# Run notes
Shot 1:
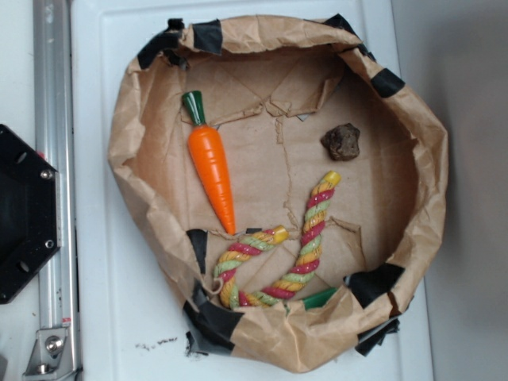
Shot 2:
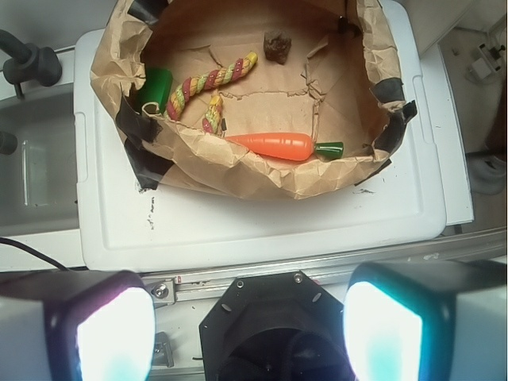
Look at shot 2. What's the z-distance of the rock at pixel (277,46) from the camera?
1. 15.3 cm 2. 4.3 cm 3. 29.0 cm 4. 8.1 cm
3.
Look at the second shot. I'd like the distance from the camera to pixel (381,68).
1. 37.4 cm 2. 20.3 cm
2.
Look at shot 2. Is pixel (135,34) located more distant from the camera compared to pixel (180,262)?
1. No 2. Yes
1.
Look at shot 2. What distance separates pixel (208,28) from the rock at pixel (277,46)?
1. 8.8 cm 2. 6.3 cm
1.
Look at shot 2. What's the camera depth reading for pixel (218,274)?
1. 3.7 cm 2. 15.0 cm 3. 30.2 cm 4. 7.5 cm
3.
